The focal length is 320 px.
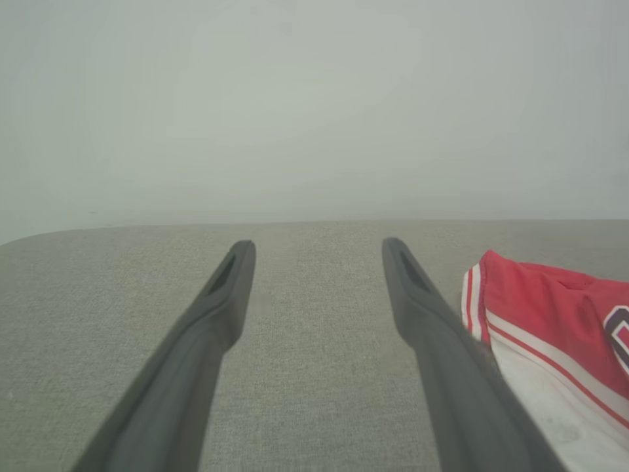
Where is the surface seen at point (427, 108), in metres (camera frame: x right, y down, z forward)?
(0.204, -0.232, 0.559)

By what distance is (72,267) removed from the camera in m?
0.358

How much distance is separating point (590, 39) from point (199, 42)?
2.226ft

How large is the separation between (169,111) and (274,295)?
0.408 metres

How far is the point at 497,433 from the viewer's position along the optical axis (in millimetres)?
50

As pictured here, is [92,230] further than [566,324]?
Yes

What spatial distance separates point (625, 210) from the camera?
2.292ft

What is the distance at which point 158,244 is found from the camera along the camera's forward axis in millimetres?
405

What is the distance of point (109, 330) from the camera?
27.6 cm

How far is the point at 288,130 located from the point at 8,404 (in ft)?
1.604

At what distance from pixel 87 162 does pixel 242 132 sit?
0.281 m

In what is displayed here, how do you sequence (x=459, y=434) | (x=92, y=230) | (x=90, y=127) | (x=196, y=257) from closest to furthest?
(x=459, y=434)
(x=196, y=257)
(x=92, y=230)
(x=90, y=127)

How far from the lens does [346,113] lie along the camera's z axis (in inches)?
21.91

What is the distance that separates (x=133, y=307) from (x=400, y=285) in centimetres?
28.9

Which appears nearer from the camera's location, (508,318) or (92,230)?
(508,318)

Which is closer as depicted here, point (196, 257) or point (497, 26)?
point (196, 257)

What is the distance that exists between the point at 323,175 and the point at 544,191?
0.485 metres

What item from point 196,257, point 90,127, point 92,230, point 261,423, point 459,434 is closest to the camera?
point 459,434

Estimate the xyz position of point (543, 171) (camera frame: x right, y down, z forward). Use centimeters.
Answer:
(48.1, -13.6, 63.5)

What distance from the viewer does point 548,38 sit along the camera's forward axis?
0.511 meters

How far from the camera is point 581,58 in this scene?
20.78 inches

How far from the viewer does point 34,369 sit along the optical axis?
24.2 cm

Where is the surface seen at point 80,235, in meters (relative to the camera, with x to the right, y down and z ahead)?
(-0.316, -0.002, 0.440)
